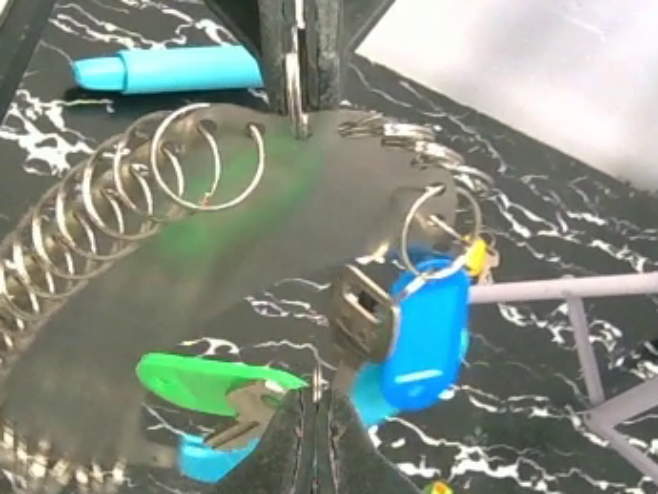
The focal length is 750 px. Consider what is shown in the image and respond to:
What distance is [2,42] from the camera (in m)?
0.564

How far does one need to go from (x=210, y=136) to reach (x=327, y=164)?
0.025 m

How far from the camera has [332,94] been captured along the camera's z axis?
154mm

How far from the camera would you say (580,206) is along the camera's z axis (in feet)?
2.641

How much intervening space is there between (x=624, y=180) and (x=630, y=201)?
32 millimetres

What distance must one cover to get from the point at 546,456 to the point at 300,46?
525 mm

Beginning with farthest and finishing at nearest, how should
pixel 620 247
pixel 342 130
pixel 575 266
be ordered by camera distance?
1. pixel 620 247
2. pixel 575 266
3. pixel 342 130

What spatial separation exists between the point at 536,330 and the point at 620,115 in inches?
12.88

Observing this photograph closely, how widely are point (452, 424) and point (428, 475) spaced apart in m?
0.052

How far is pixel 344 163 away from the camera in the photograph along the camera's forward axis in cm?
15.8

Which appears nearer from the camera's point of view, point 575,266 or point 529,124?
point 575,266

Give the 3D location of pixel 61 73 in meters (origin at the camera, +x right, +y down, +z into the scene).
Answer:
(-0.201, -0.130, 0.574)

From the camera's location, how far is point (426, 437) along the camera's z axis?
550 millimetres

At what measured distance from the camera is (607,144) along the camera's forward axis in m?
0.899

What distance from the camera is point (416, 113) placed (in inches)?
29.71

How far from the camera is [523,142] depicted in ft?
2.679

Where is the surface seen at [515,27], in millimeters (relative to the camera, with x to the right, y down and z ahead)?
(191, -223, 784)

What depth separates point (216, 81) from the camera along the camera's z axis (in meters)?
0.618

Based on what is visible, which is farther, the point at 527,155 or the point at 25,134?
the point at 527,155

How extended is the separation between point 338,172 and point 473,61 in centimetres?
70.2

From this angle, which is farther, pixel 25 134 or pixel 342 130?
pixel 25 134

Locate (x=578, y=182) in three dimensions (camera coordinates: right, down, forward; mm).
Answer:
(274, -70, 829)

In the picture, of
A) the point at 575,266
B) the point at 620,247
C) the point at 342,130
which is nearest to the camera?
the point at 342,130
